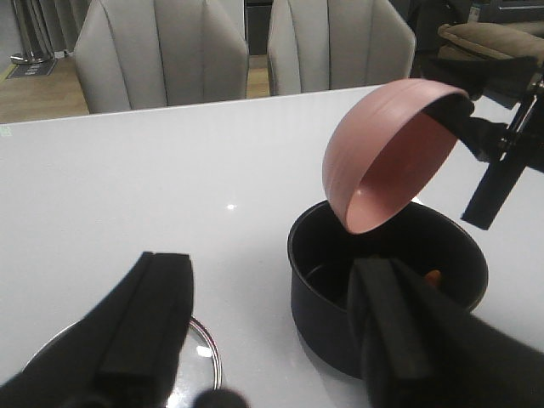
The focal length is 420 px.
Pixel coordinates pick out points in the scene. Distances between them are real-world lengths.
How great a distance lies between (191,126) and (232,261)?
379 mm

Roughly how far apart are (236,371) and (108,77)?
1024mm

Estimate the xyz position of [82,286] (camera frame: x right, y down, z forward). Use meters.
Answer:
(-0.206, 0.110, 0.455)

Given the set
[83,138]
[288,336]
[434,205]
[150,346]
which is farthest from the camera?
[83,138]

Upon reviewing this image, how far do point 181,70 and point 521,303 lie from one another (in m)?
1.108

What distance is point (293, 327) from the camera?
404mm

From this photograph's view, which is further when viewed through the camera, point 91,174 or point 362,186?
point 91,174

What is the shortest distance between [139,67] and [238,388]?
1085 millimetres

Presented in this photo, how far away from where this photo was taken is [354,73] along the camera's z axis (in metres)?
1.375

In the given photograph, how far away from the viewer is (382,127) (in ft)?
0.914

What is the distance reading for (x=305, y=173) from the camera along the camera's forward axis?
639 millimetres

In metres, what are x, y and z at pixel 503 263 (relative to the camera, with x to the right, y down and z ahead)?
(0.259, 0.089, 0.472)

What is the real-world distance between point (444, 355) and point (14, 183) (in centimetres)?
68.9

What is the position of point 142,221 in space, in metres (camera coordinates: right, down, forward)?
(-0.171, 0.048, 0.548)

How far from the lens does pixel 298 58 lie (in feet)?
4.278

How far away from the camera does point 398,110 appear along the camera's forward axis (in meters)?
0.280

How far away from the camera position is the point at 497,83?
11.47 inches

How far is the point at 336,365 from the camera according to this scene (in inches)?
14.31

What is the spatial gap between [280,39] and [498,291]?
3.187 ft

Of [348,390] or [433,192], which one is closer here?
[348,390]

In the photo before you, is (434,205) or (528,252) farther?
(434,205)

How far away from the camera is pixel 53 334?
15.93 inches

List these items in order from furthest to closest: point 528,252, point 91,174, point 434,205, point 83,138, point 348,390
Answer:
point 83,138
point 91,174
point 434,205
point 528,252
point 348,390
